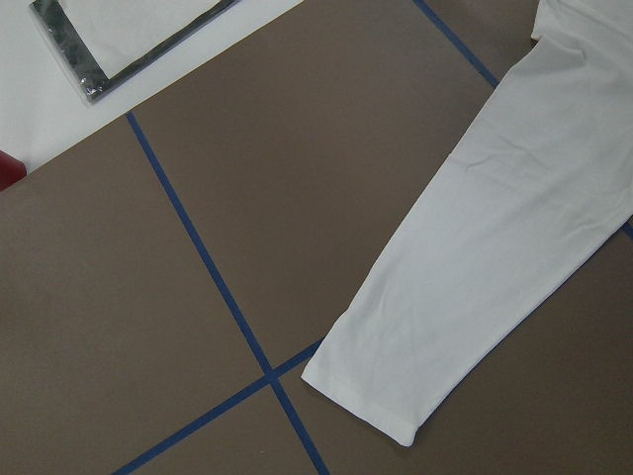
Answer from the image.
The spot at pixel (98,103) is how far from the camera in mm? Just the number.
761
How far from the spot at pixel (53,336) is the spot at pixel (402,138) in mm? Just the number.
476
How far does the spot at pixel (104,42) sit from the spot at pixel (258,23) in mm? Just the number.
276
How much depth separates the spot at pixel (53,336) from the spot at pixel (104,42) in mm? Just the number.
248
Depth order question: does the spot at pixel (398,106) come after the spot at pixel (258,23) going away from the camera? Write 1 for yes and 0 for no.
0
